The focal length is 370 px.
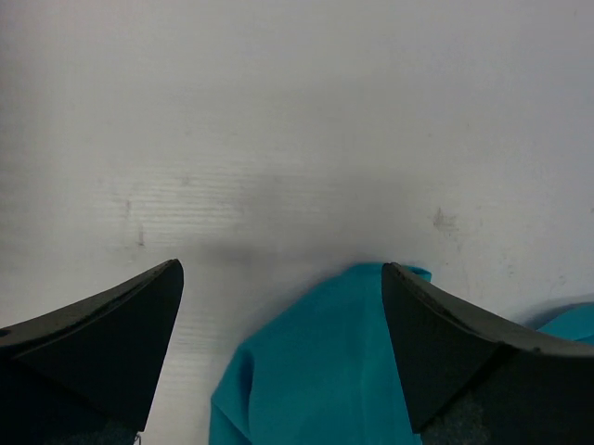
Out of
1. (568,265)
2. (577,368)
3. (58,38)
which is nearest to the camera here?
(577,368)

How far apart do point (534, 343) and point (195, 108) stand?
0.205 metres

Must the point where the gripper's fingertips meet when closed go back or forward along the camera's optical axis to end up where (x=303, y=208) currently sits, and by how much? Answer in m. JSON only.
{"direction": "forward", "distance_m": 0.078}

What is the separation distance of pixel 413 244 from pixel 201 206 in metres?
0.136

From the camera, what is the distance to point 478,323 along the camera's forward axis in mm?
84

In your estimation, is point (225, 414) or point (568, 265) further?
point (568, 265)

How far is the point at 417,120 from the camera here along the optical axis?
23.1 cm

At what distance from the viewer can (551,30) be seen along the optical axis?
23.5cm

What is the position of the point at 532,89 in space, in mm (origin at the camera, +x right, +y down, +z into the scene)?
(155, -90, 236)

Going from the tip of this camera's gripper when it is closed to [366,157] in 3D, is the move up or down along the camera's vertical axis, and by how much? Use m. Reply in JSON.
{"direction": "up", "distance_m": 0.061}

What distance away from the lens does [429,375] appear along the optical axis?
0.098 m

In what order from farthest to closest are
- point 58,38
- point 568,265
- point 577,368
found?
point 568,265 > point 58,38 > point 577,368

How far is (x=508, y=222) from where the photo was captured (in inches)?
9.44

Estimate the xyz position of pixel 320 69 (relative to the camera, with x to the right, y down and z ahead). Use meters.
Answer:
(0.016, -0.096, 0.223)

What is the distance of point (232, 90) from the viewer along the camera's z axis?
219 mm

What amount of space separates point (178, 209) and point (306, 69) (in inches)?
4.56

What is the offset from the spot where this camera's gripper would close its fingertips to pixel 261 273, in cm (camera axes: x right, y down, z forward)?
(-1.6, 1.2, 7.8)

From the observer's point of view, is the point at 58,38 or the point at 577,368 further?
the point at 58,38

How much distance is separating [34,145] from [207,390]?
0.592 ft

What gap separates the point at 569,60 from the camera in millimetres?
237

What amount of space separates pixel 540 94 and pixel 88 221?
297mm

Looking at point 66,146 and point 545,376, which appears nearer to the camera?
point 545,376

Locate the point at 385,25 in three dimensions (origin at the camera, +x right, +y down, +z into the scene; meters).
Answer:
(0.056, -0.125, 0.225)

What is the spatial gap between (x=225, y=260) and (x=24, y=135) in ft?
0.450

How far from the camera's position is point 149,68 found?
0.703 ft

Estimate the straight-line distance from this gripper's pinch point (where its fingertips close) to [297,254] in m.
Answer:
0.080

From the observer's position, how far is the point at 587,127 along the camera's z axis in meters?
0.241
